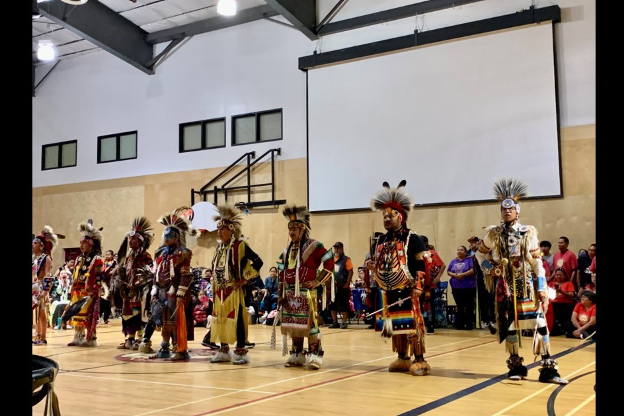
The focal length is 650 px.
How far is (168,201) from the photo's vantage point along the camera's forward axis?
49.0ft

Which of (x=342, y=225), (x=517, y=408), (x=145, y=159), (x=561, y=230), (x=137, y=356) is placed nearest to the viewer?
(x=517, y=408)

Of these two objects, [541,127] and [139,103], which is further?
[139,103]

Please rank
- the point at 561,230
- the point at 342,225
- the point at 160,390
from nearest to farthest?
the point at 160,390 → the point at 561,230 → the point at 342,225

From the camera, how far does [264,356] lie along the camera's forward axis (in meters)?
7.03

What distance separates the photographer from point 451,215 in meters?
11.3

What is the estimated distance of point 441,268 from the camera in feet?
32.5

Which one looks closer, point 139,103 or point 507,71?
point 507,71

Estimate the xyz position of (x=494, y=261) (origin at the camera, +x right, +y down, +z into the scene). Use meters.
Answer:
(1.50, 0.44, 5.30)

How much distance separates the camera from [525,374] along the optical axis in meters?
5.09

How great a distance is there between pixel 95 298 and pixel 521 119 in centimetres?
723

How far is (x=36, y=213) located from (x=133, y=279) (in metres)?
11.6

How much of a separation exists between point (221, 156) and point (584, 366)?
9835 mm

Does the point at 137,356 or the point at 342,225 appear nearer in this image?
the point at 137,356

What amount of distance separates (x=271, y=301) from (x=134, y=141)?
6070 millimetres

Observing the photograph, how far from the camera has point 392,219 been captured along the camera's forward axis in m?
5.71

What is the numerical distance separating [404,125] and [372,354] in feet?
19.2

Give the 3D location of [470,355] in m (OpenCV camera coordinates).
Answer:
(1.68, 1.56, 6.85)

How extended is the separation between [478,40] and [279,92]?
423 cm

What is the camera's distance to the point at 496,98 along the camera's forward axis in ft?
36.0

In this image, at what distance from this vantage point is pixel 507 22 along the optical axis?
10.9 m

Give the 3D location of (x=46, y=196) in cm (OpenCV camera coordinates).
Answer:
(-700, -31, 1705)

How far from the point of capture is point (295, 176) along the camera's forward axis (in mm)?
13134
